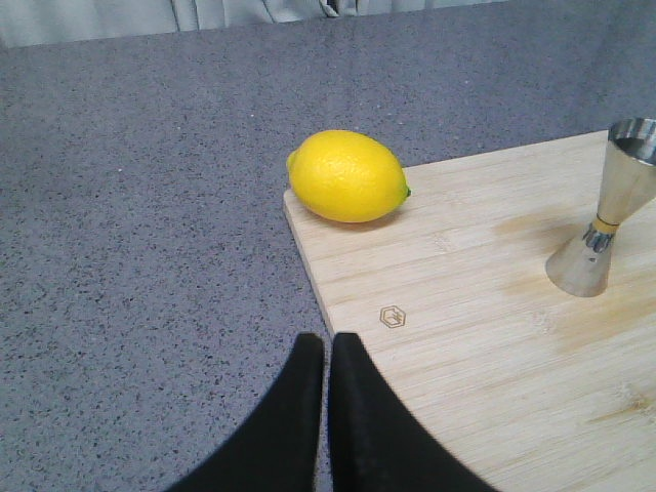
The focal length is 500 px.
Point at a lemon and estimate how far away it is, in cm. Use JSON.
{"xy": [346, 176], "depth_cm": 34.3}
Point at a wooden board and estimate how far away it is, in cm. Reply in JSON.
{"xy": [529, 376], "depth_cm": 30.4}
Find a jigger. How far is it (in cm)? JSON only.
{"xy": [579, 265], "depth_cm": 34.3}
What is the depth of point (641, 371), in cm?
30.9
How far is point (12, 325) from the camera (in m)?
0.334
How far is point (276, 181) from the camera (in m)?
0.441
